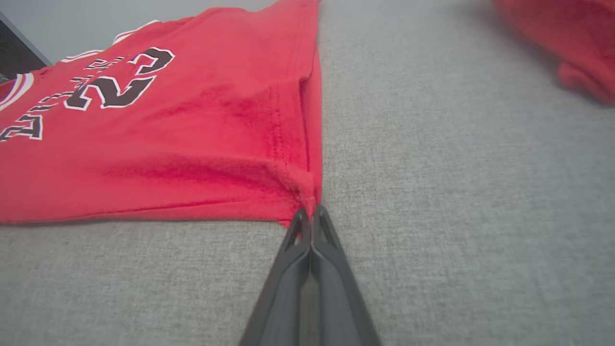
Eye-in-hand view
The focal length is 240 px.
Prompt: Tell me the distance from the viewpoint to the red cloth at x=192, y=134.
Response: I'd say 14.0 cm.

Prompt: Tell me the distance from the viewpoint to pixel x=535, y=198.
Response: I'd say 8.8 cm.

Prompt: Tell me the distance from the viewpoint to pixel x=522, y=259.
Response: I'd say 7.8 cm.

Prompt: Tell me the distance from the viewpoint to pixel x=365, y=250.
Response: I'd say 9.0 cm.

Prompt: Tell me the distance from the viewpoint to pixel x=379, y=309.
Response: I'd say 7.9 cm.

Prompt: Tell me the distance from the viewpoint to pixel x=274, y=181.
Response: I'd say 11.2 cm.

